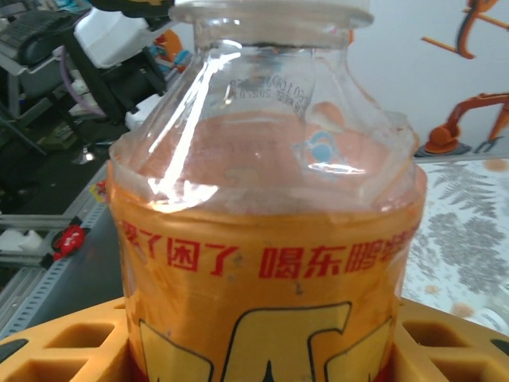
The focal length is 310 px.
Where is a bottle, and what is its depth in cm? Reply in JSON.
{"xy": [267, 187], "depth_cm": 5.2}
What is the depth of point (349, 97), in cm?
6.3
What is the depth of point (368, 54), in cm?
58.8
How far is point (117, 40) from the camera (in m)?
0.33
